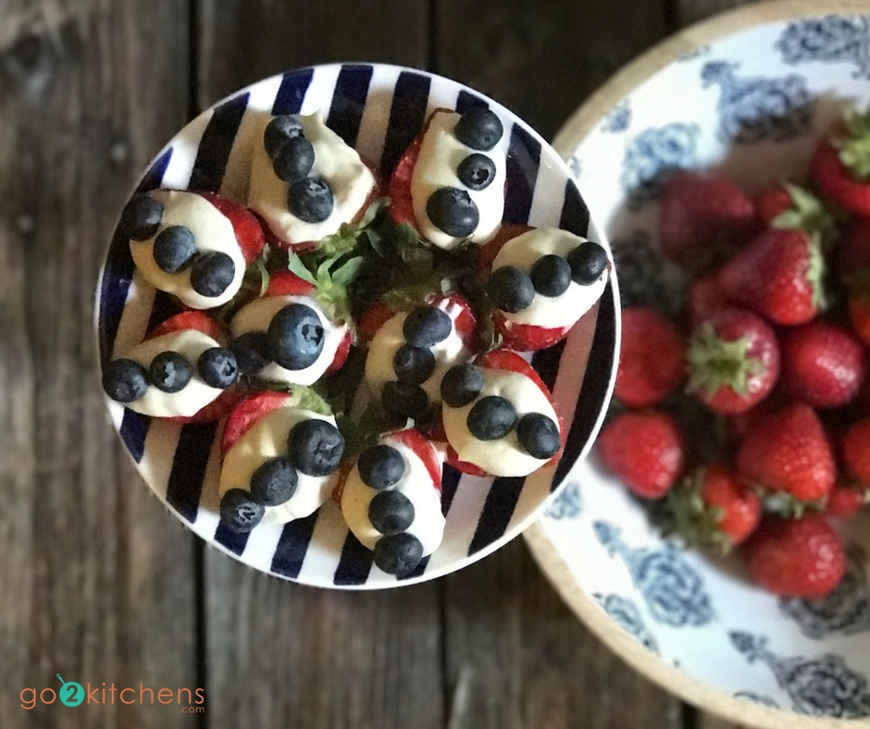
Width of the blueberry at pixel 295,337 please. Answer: 1.9 cm
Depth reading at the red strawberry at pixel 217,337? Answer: 42.7 cm
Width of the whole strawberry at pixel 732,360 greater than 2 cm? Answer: yes
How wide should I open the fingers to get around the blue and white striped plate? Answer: 16.0 cm
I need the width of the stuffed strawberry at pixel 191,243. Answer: 3.9 cm
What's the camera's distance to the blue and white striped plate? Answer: 44.1 cm
